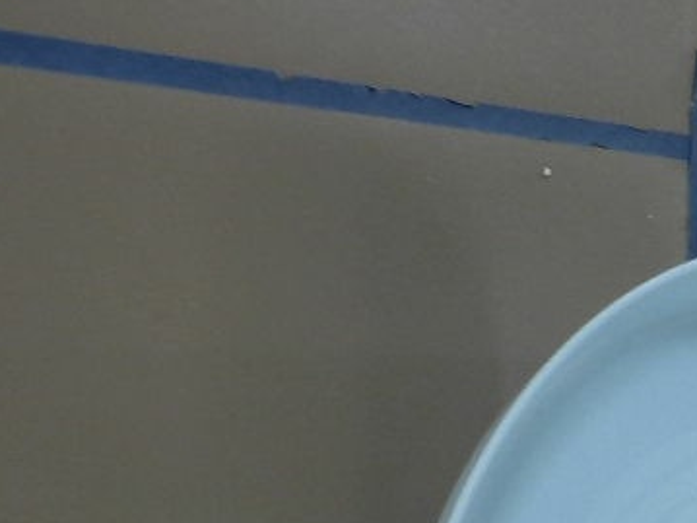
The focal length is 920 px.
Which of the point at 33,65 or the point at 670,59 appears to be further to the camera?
the point at 670,59

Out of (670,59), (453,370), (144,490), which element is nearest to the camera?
(144,490)

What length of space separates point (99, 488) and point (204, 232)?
0.078m

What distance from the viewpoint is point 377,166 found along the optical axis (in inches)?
11.44

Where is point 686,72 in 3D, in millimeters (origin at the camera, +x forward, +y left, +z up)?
(346, -126, 70)

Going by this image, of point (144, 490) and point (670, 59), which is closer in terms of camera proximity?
point (144, 490)

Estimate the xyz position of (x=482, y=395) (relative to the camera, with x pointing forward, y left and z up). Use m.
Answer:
(0.297, -0.043, -0.044)

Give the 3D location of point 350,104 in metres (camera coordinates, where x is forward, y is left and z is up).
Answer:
(0.289, -0.001, 0.049)

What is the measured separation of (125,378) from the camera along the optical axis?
0.253 m

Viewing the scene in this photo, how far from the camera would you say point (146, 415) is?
25.4 centimetres

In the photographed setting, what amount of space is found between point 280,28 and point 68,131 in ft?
0.238

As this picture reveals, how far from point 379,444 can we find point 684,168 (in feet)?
0.518

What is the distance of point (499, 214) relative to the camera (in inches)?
12.07

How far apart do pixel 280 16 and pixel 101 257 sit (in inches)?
3.65

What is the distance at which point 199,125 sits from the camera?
27.0cm

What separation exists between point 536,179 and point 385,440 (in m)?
0.104

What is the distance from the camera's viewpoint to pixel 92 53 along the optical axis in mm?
260

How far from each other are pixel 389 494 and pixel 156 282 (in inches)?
3.79

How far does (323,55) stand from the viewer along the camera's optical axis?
287 mm

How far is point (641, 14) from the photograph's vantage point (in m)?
0.340

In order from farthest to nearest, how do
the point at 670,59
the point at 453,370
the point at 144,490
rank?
the point at 670,59
the point at 453,370
the point at 144,490

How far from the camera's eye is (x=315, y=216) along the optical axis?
280 mm

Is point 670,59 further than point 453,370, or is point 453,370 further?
point 670,59
